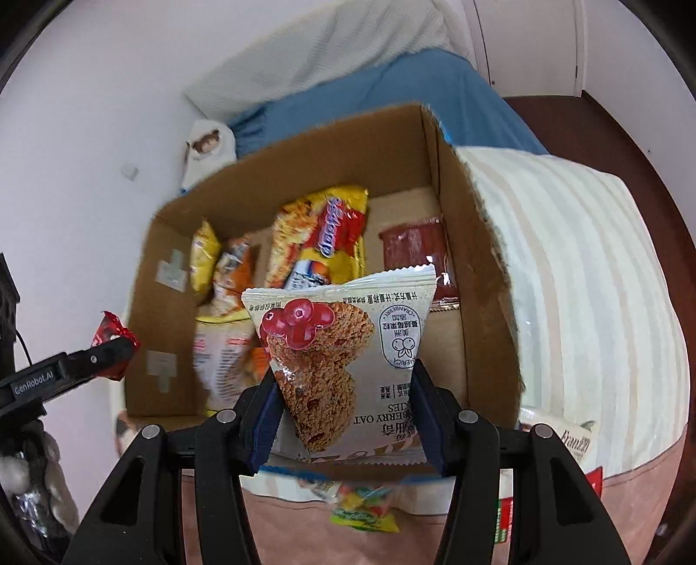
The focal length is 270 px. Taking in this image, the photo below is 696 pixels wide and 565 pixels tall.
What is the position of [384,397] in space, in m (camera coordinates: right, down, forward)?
(0.015, 0.039, 0.096)

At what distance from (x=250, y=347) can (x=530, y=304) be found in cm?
25.2

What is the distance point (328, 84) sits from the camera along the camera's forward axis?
1087mm

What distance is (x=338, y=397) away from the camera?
9.6 centimetres

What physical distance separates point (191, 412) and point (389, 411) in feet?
0.967

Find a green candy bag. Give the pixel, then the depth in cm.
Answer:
(365, 511), 19.0 cm

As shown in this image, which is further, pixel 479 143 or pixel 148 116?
pixel 148 116

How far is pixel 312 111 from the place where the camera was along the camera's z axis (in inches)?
40.61

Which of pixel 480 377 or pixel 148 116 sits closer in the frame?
pixel 480 377

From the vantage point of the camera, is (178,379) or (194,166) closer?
(178,379)

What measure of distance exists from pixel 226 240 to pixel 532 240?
1.180 ft

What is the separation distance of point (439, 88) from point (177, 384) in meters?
1.188

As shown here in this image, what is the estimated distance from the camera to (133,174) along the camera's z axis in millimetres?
856

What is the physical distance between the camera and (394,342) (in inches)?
3.80

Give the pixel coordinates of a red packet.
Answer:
[506, 522]

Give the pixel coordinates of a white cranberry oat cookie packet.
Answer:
(343, 343)

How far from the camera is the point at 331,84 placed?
3.546 feet

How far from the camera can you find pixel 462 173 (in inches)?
5.66

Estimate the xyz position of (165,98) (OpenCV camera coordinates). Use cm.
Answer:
(-104.5, -113.5, 96.8)

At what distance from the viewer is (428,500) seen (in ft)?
0.584
